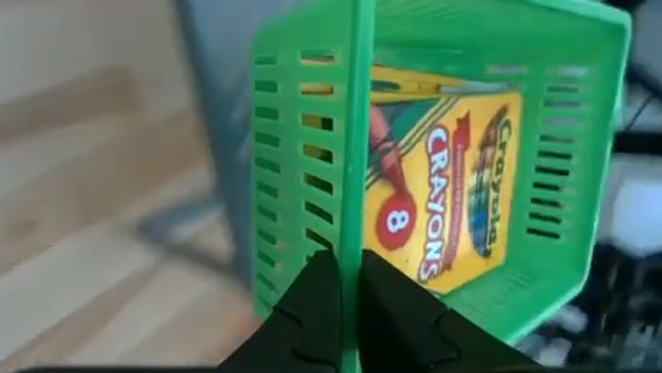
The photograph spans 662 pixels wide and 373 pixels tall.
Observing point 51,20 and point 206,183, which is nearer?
point 51,20

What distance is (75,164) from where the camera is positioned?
0.278 m

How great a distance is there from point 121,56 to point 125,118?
0.129 ft

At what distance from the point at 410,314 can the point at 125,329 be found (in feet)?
0.986

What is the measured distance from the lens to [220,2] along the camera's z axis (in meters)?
0.192

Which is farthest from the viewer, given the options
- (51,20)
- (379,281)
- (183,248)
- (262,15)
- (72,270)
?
(183,248)

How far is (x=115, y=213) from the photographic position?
0.987 ft

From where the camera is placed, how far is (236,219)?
21.3 centimetres

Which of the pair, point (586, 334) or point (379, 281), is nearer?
point (379, 281)

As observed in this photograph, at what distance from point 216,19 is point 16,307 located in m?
0.212

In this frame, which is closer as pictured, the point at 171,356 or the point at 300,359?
the point at 300,359

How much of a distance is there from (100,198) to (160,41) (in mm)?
112

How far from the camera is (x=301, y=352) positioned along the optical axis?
61 mm

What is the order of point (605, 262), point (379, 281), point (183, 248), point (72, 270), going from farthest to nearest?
point (605, 262)
point (183, 248)
point (72, 270)
point (379, 281)

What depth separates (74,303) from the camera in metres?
0.289

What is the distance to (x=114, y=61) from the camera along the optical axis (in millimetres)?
286

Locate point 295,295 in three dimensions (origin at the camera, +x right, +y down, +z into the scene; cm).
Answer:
(-0.6, 1.9, 8.0)

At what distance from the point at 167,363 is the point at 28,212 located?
0.155 m

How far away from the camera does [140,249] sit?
317 mm

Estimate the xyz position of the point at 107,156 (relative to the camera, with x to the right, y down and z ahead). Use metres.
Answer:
(-0.144, -0.020, 0.292)

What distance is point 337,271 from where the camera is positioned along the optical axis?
0.305 ft

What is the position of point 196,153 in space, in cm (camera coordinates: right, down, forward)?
(-10.0, -2.4, 33.9)

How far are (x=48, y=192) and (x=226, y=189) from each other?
13.7 centimetres
